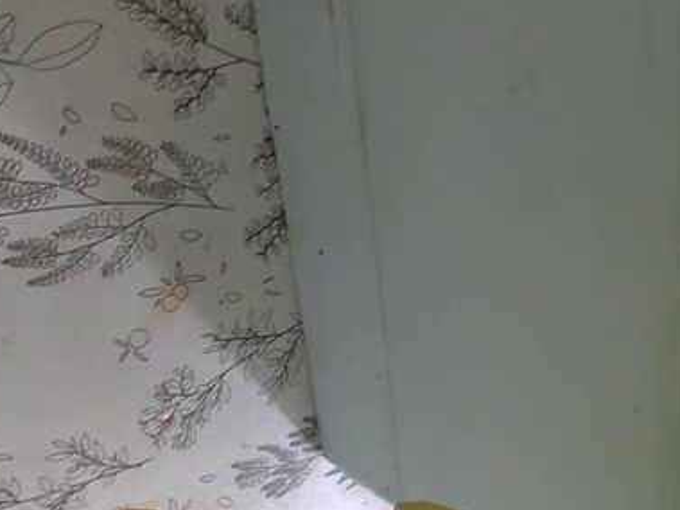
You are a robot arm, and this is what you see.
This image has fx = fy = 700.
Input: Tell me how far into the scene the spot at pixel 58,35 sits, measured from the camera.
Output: Roughly 152 millimetres
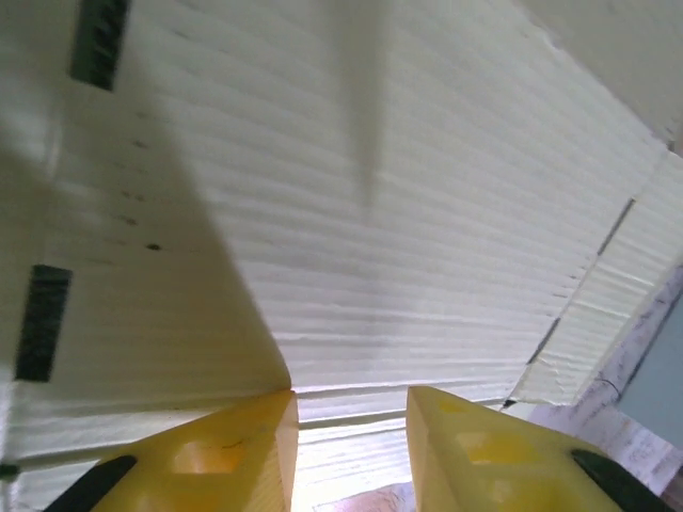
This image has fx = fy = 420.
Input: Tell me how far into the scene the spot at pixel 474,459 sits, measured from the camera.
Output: Roughly 73 millimetres
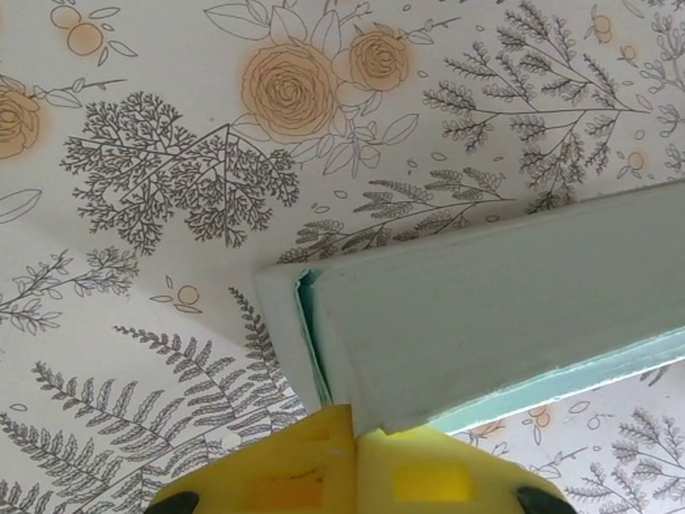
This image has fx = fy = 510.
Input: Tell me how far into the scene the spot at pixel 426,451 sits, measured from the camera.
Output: Roughly 74 millimetres
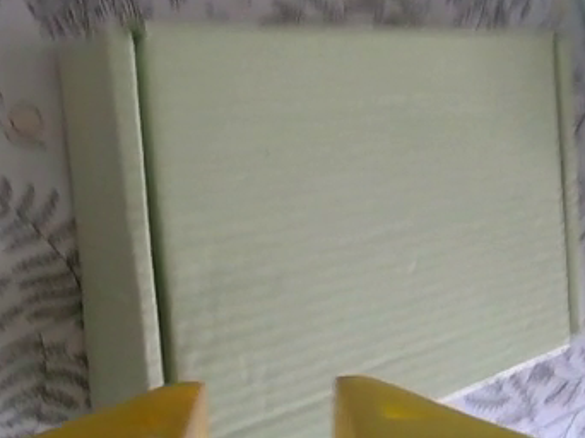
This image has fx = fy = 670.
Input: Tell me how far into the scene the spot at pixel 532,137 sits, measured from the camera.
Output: Roughly 204 millimetres
